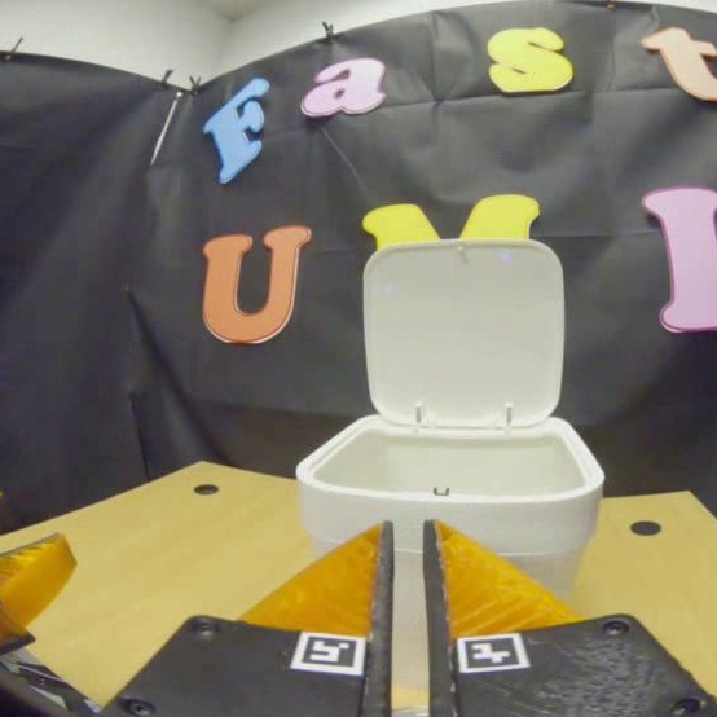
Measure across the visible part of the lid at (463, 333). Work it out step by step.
True size ~ 19.7 cm
Endpoints: (365, 333), (563, 333)
Size in the image = 563 - 365 = 198 px
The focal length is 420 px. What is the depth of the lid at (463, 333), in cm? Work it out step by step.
Distance = focal length * true size / size in the image = 420 * 19.7 / 198 = 41.8 cm
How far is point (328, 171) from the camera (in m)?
0.855
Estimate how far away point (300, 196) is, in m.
0.874
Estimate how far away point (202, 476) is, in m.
0.827
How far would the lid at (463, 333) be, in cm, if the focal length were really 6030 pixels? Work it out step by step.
Distance = focal length * true size / size in the image = 6030 * 19.7 / 198 = 600.0 cm
